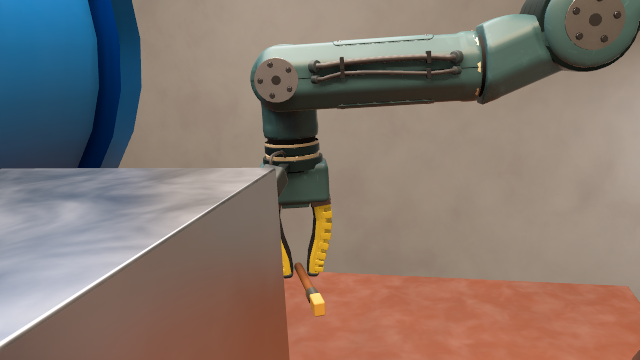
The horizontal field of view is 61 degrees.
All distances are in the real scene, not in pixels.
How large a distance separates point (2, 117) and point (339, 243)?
220.1cm

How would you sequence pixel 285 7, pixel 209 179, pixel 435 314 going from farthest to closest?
pixel 285 7
pixel 435 314
pixel 209 179

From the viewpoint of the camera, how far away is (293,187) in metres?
0.613

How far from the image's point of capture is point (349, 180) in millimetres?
2518

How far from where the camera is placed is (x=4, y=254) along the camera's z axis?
21.1cm

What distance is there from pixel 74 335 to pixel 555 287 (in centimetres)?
91.7

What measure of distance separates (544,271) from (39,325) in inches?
99.01

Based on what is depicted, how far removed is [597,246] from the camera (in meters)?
2.319

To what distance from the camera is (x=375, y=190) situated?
8.200ft

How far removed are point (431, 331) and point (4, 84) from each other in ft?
2.095

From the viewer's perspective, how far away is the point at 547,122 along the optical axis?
2.254 metres

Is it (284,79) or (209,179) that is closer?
(209,179)

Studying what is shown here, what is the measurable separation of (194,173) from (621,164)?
2.294m

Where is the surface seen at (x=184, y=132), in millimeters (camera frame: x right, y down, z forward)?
(-669, -234, 2666)

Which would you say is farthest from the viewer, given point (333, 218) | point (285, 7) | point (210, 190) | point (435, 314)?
point (333, 218)

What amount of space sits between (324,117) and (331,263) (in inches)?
28.06

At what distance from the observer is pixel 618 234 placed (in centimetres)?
228.7

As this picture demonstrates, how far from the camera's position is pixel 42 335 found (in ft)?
0.507

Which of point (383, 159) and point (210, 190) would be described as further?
point (383, 159)

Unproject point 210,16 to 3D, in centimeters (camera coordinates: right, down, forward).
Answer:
(-50.7, -75.7, 250.0)

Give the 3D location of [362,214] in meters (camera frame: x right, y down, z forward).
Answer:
(0.200, 0.162, 2.541)

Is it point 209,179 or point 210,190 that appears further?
point 209,179

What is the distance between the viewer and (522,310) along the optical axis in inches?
33.82
